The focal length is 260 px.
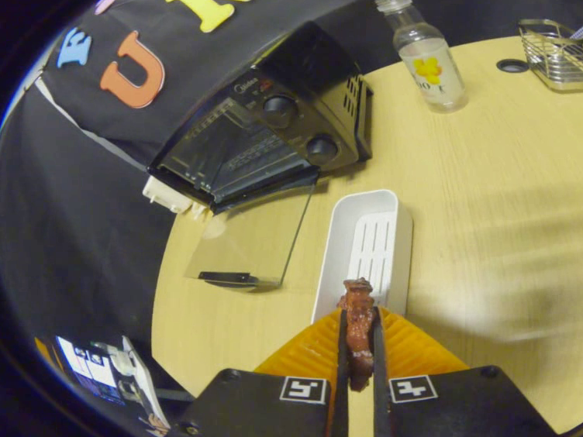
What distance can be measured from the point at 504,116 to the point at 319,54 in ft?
0.851

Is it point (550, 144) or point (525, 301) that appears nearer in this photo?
point (525, 301)

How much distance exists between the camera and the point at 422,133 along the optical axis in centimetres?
27.7

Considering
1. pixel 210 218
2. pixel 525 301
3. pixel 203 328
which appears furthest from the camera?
pixel 210 218

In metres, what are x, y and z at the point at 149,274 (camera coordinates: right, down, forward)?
(-0.667, 0.277, 0.968)

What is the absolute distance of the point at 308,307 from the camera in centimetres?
27.4

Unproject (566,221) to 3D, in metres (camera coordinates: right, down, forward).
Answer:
(0.225, 0.005, 0.110)

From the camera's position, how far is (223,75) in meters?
0.574

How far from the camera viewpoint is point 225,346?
35.5cm

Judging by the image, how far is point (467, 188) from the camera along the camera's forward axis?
0.656 feet

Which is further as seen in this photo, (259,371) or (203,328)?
(203,328)

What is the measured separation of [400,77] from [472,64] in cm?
15.0

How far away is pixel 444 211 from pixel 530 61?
284mm

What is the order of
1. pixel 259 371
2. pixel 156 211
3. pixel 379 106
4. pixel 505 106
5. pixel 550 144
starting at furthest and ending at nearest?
1. pixel 156 211
2. pixel 379 106
3. pixel 505 106
4. pixel 550 144
5. pixel 259 371

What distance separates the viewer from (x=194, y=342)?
1.451 feet

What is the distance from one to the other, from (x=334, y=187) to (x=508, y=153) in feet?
0.762

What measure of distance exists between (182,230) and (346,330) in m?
0.726

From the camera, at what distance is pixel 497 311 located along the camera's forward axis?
13.1 centimetres

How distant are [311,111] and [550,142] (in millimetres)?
267

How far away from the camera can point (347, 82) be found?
1.011ft

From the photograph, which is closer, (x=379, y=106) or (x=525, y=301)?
(x=525, y=301)

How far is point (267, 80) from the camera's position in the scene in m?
0.194

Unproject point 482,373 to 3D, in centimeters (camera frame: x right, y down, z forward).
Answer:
(5.6, 5.9, 4.7)
